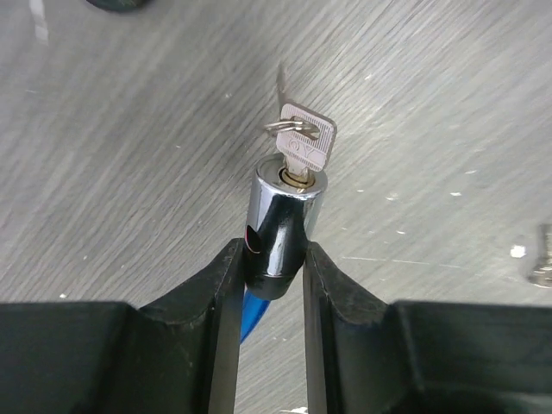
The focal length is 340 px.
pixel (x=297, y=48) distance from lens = 0.15 metres
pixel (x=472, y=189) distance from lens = 0.18 metres
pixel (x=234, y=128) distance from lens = 0.17 metres
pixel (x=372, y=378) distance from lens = 0.05 metres
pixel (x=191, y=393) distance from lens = 0.06 metres
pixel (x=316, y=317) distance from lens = 0.08 metres
